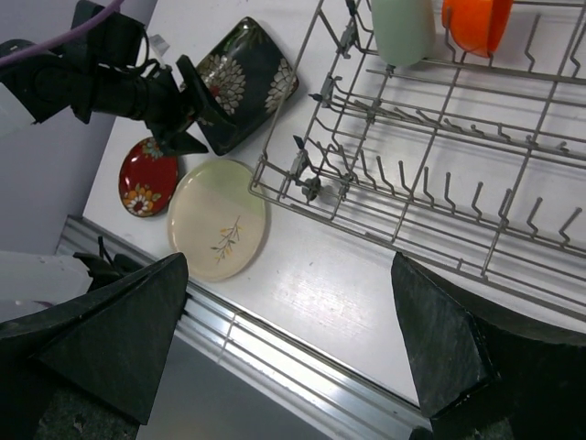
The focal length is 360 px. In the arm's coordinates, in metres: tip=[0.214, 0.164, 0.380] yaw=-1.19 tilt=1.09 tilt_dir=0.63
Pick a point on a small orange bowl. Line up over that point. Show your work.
Small orange bowl: at (477, 20)
Going straight down, the gripper lands at: (418, 273)
Error right in the picture ≈ 0.089 m
Error up in the picture ≈ 0.262 m
Picture right, in the arm's axes = (cos(yaw), sin(yaw)) = (cos(-1.19), sin(-1.19)) = (0.372, -0.928)
Picture up, in the arm's axes = (-sin(yaw), cos(yaw)) = (0.928, 0.372)
Move = error right × picture right + error up × picture up = 0.089 × (0.372, -0.928) + 0.262 × (0.928, 0.372) = (0.276, 0.015) m
New position = tip + move = (0.214, 0.164) + (0.276, 0.015) = (0.490, 0.179) m
Distance to move = √(0.276² + 0.015²) = 0.276 m
Lined up to begin with (within 0.02 m)? 0.276 ≥ 0.02, so no
